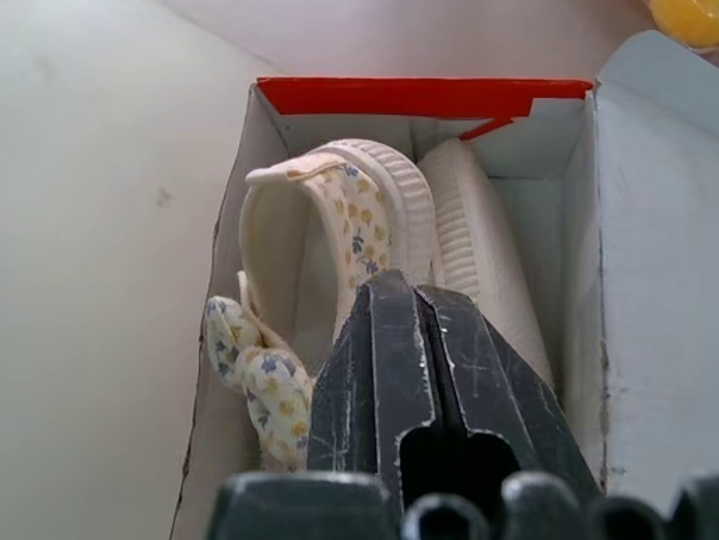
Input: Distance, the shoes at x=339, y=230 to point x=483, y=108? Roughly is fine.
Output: About 9 cm
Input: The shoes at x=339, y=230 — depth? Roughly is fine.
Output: About 19 cm
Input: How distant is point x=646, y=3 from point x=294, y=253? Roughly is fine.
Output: About 26 cm
